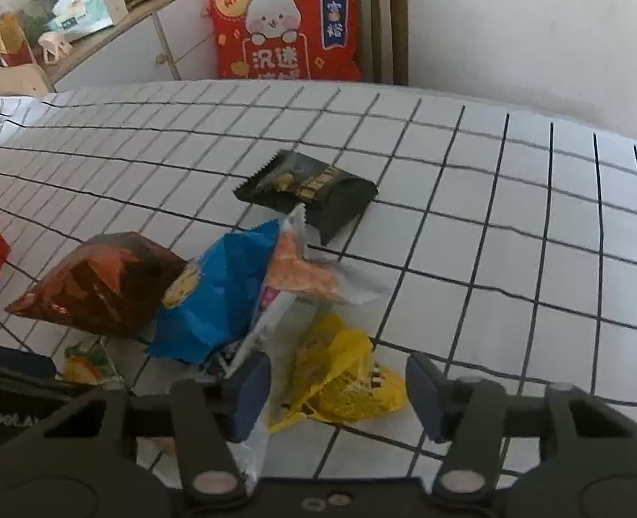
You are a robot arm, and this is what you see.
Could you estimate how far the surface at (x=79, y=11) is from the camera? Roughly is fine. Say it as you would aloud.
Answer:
Sixty-two centimetres
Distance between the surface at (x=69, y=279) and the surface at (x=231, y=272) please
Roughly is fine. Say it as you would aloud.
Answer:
Nine centimetres
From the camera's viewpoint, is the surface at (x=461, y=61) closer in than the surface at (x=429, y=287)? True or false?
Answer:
False
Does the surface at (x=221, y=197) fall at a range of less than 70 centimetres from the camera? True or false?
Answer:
True
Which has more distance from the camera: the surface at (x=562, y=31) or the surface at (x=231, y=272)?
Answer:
The surface at (x=562, y=31)
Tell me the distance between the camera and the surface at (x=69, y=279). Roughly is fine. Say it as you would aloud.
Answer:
Nineteen centimetres
